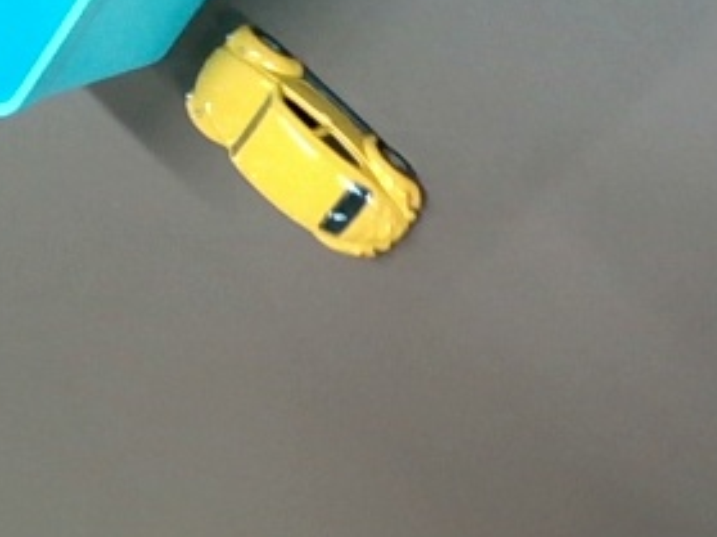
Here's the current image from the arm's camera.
The width of the car is 4.9 cm.
The distance between the lens and the car is 39.4 cm.
The maximum extent of the car is roughly 10.7 cm.
